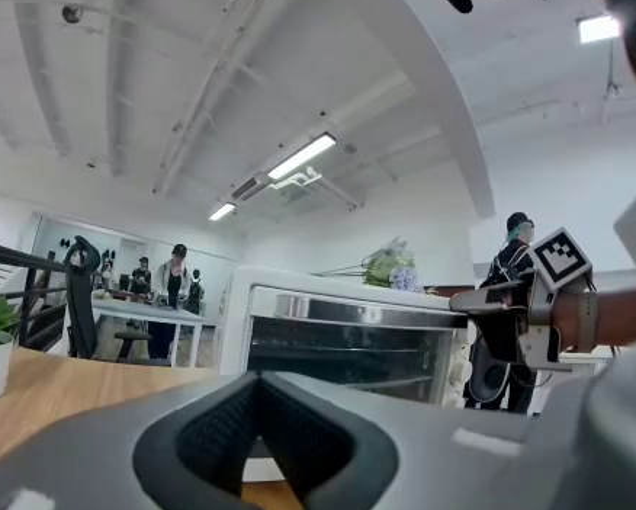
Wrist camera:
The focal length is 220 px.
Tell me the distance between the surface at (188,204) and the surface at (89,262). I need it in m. 5.21 m.
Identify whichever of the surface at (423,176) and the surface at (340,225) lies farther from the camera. The surface at (340,225).
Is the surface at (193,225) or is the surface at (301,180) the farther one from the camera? The surface at (193,225).
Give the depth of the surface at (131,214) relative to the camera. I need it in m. 4.09 m.
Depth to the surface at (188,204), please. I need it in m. 5.07 m.
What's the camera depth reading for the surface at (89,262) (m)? 0.66 m.
